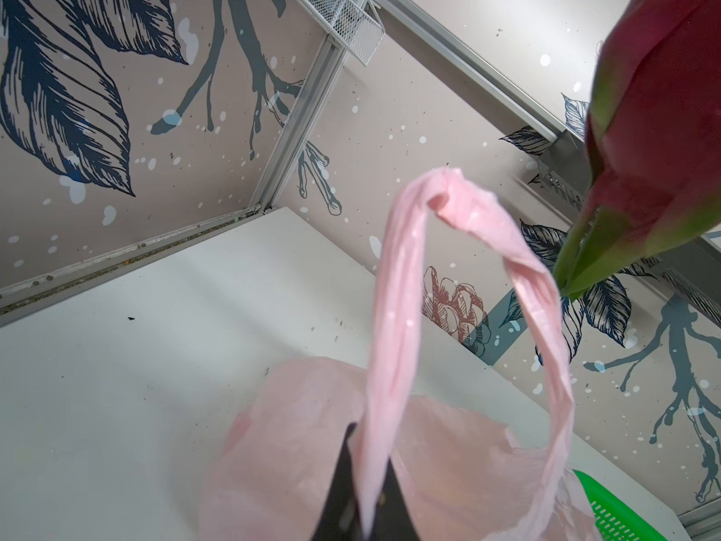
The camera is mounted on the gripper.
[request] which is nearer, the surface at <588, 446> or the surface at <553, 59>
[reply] surface at <553, 59>
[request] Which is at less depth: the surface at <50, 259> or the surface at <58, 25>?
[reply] surface at <58, 25>
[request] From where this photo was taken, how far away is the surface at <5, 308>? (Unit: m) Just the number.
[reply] 0.297
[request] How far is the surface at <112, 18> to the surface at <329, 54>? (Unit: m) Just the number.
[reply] 0.380
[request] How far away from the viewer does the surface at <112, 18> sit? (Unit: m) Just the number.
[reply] 0.248
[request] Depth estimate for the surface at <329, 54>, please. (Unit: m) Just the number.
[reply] 0.551
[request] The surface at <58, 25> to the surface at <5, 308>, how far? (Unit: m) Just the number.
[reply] 0.251
